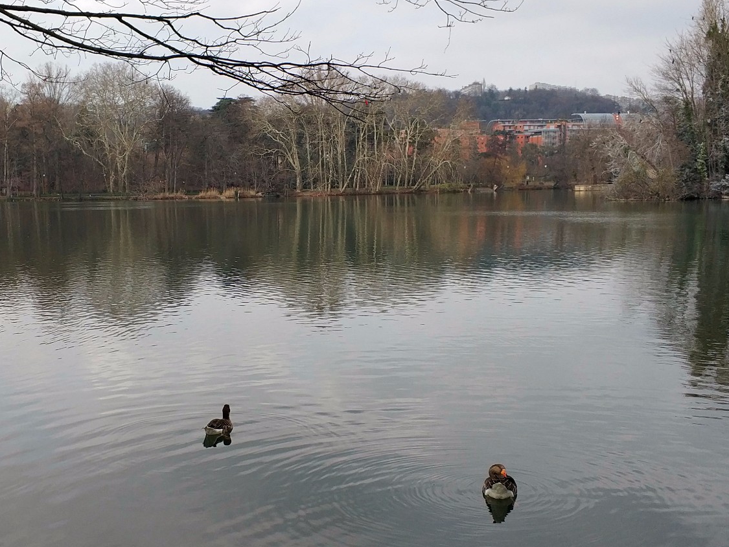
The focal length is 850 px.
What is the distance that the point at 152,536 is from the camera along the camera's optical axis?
7926mm

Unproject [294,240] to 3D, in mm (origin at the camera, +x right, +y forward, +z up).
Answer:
(-3189, 37909, 1459)

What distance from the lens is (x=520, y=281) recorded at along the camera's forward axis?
24885 mm

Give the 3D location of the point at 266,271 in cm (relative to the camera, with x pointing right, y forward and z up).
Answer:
(-320, 2731, 5)

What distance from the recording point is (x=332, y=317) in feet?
63.3

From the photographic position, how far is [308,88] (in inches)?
174

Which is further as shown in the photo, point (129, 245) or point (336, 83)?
point (129, 245)

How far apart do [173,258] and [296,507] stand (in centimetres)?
2341

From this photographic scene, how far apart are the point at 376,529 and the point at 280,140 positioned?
240 feet

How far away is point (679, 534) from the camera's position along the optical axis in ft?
27.3

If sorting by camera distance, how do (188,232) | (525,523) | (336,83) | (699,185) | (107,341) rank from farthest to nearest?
(699,185), (188,232), (107,341), (525,523), (336,83)

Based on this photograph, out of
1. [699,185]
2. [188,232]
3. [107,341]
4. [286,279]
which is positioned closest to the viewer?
[107,341]

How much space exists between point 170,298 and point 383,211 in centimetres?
3776

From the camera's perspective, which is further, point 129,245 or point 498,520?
point 129,245

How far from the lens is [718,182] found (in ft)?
209

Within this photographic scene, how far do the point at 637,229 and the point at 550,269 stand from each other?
16.1 m

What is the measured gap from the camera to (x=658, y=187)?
65235 millimetres

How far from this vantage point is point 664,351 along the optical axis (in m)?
16.2

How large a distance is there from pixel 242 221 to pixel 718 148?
34961 mm

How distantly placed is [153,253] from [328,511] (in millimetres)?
25461

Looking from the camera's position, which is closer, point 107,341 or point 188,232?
point 107,341

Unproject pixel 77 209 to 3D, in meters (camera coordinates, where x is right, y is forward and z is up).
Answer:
(-23.32, 66.79, 5.26)

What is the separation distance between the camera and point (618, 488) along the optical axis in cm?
940
